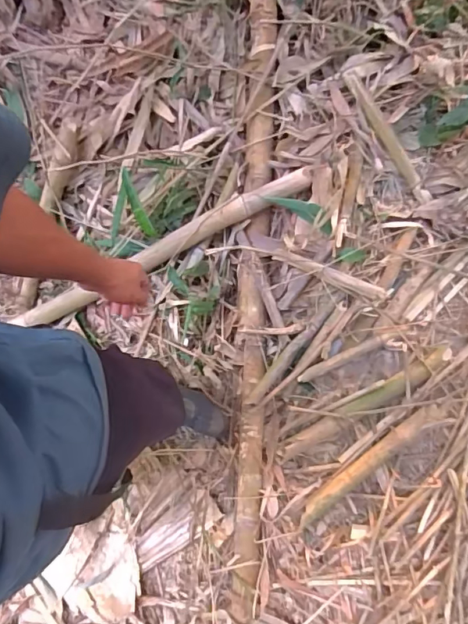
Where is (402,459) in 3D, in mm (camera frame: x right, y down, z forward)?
(426, 376, 1158)

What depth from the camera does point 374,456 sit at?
1.125 m

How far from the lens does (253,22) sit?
1412 mm

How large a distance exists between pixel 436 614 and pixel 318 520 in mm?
334

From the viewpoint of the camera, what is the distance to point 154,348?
4.318 feet

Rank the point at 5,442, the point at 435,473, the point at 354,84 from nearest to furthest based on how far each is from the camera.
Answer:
the point at 5,442, the point at 435,473, the point at 354,84

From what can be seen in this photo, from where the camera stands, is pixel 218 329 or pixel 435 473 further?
pixel 218 329

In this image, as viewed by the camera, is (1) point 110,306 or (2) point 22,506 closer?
(2) point 22,506

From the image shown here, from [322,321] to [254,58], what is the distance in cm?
81.4

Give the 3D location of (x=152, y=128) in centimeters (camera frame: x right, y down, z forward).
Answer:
(-25.1, -55.9, 146.5)

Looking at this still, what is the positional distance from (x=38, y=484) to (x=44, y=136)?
1260 mm

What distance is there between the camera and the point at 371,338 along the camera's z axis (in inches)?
47.60

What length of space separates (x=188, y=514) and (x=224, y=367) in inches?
16.57

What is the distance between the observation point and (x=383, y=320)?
1.234 meters

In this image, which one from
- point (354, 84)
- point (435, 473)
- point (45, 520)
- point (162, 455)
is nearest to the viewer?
point (45, 520)

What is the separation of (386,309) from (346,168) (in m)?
0.403

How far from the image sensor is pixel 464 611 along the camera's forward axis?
105.5cm

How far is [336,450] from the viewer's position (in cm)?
119.9

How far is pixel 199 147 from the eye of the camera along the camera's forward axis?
1.382 metres

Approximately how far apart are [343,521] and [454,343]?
539 millimetres

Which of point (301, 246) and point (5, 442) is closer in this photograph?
point (5, 442)

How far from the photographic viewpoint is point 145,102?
4.490ft

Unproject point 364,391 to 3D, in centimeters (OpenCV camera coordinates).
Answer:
(33.8, 20.6, 119.2)
